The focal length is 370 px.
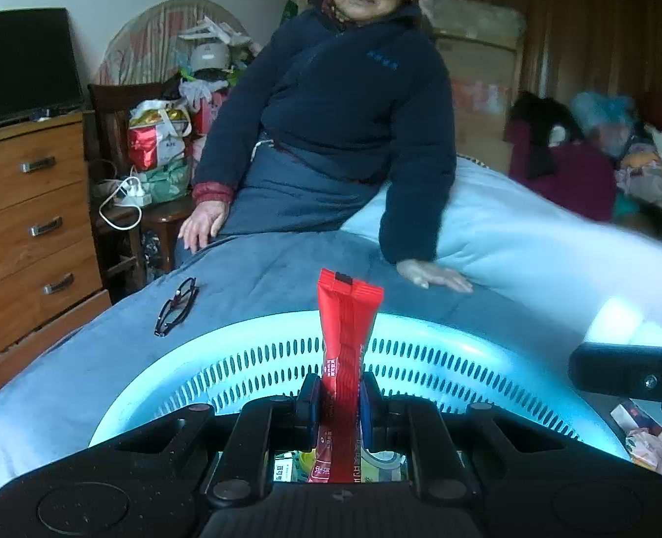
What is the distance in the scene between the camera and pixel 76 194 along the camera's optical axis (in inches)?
38.19

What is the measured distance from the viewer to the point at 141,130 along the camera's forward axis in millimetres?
1370

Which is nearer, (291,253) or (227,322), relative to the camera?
(227,322)

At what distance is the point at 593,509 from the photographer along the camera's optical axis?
0.137ft

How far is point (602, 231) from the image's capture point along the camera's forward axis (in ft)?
1.784

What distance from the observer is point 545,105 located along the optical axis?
151.9cm

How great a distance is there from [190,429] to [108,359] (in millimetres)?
433

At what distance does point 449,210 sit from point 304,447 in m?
0.722

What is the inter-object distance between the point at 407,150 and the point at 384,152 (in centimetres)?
6.3

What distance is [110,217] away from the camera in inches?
49.08

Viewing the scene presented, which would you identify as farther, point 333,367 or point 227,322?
point 227,322

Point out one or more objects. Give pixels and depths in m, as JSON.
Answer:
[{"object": "pale blue slotted basket", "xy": [432, 350], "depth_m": 0.331}, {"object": "bed", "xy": [89, 375], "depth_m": 0.378}]

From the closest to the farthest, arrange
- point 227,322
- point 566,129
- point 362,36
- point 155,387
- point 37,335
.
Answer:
point 155,387 → point 227,322 → point 362,36 → point 37,335 → point 566,129

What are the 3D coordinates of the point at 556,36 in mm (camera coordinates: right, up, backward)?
(1318, 1419, -1555)

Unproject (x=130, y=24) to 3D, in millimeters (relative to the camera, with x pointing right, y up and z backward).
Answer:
(-1021, 1263, -1357)

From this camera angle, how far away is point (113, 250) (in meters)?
1.339

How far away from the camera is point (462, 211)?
0.720m

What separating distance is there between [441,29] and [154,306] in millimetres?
1832
